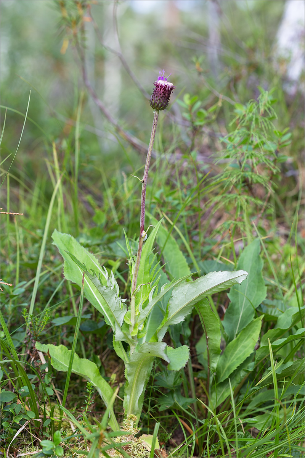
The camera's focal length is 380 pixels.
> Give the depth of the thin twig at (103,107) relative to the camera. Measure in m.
about 0.747 m
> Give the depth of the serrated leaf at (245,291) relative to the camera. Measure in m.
about 0.432 m
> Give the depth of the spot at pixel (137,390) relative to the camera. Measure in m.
about 0.352 m
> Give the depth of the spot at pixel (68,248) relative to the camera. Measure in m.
about 0.400 m
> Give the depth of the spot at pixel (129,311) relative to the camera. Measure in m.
about 0.339 m
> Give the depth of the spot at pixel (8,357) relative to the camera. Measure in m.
about 0.347 m
